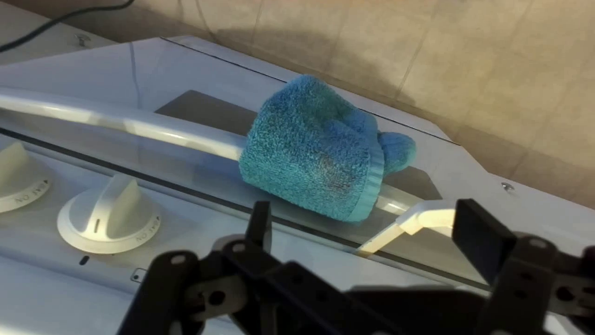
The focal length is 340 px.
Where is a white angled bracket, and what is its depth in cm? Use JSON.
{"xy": [425, 215], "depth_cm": 24.6}
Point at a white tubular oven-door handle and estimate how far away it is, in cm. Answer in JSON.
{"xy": [186, 135], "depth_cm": 28.4}
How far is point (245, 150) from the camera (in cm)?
27.7
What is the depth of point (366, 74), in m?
0.965
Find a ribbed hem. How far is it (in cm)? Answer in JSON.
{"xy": [374, 181], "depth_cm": 27.3}
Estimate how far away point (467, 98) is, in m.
0.971
